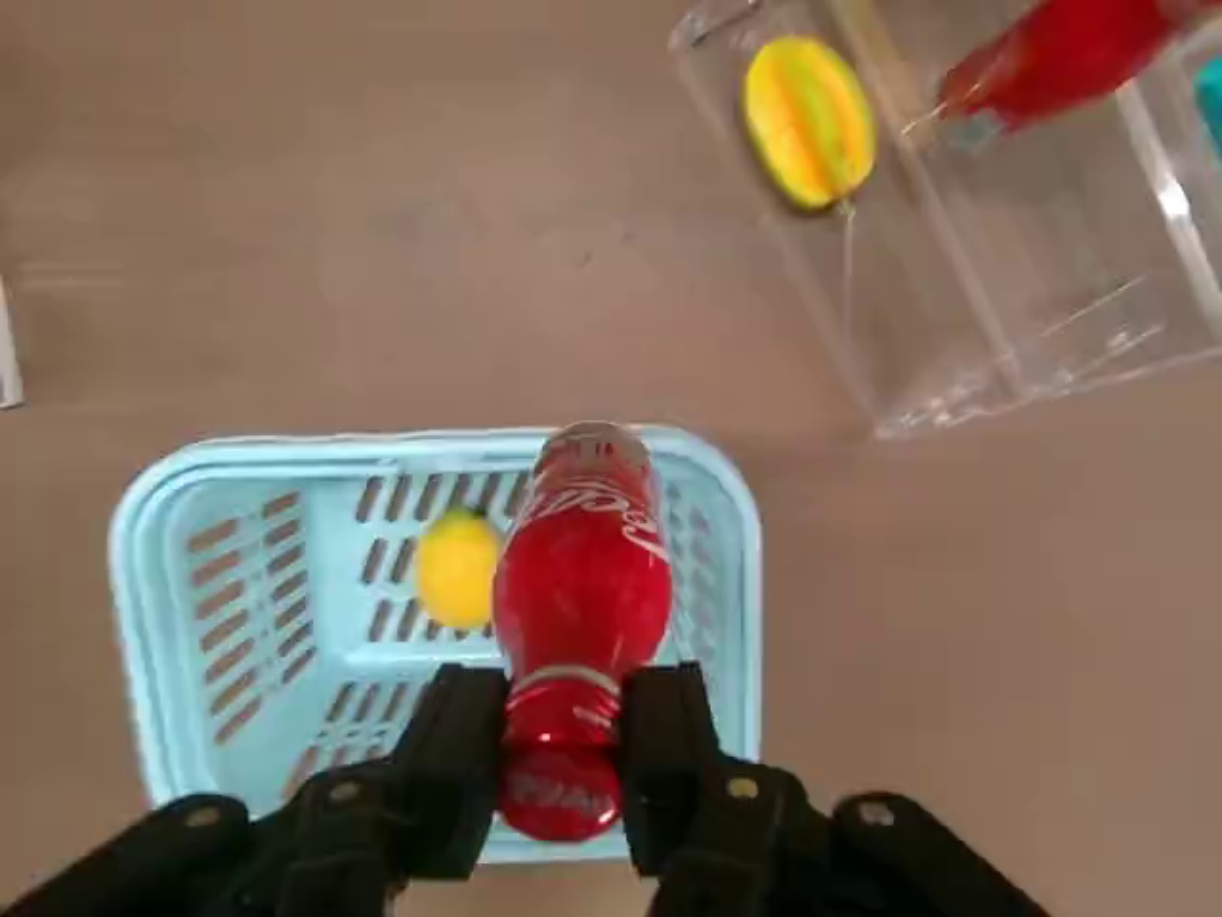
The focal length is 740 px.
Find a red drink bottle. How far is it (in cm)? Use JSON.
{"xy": [566, 782], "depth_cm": 11.9}
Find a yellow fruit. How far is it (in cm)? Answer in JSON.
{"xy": [808, 113], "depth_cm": 44.3}
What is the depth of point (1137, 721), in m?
0.593
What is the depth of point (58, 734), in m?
0.566
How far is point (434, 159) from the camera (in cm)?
49.8
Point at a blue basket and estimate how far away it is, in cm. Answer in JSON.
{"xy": [281, 648], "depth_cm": 49.0}
